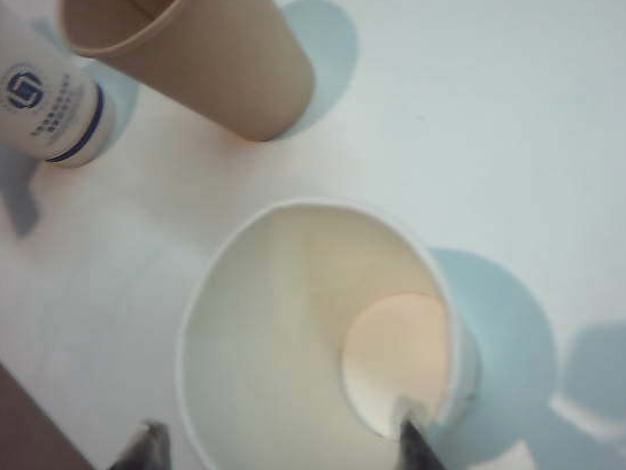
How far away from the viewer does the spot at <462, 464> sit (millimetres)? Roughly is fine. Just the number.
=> 178
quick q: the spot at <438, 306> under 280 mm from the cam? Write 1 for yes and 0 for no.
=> 1
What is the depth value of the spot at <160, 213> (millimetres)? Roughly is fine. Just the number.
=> 279
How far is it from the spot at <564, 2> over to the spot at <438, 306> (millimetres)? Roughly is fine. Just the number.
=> 133
